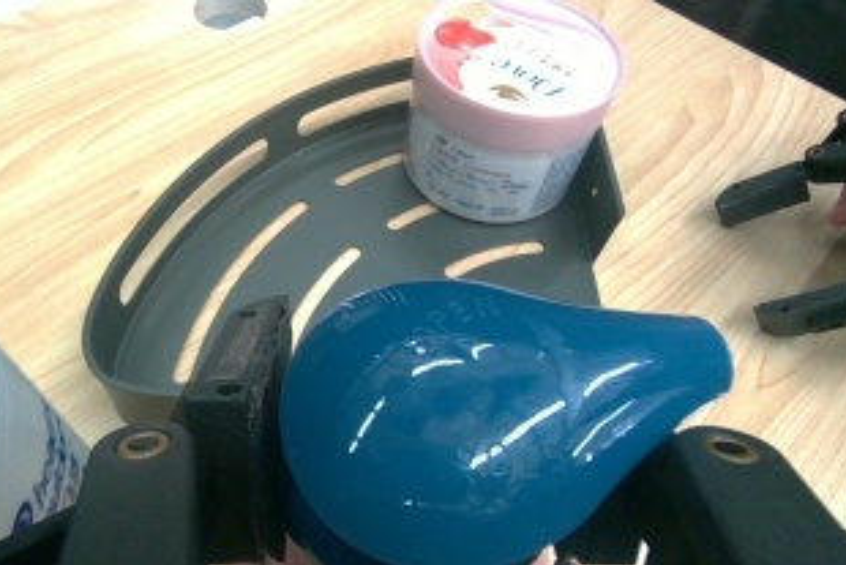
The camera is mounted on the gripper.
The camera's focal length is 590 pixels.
If something moved straight from the lens to each object at the same pace, which trip, to the pink-lidded cream jar or the teal flip cap at 478,410, would be slower? -> The pink-lidded cream jar
Suppose the pink-lidded cream jar and the teal flip cap at 478,410 were shifted, keeping their distances from the camera, so it looked straight through both. Which would be at the back, the pink-lidded cream jar or the teal flip cap at 478,410? -> The pink-lidded cream jar
